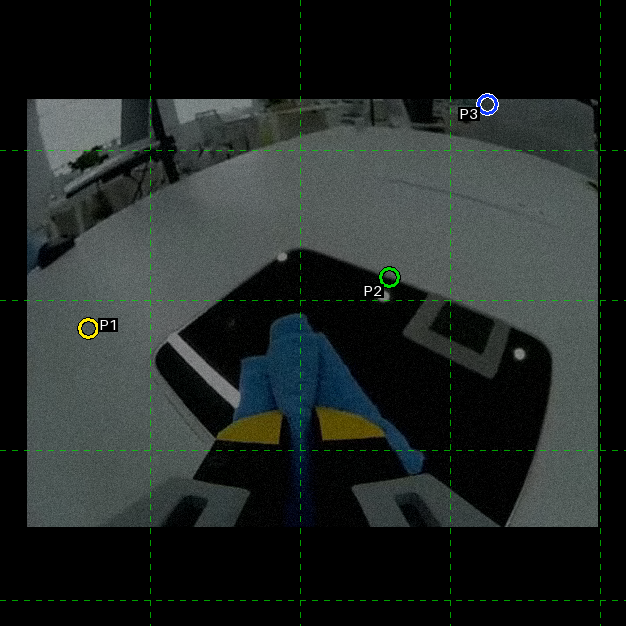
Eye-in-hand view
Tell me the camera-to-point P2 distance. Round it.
0.20 m.
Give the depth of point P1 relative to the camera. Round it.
0.20 m.
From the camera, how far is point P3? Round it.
0.59 m.
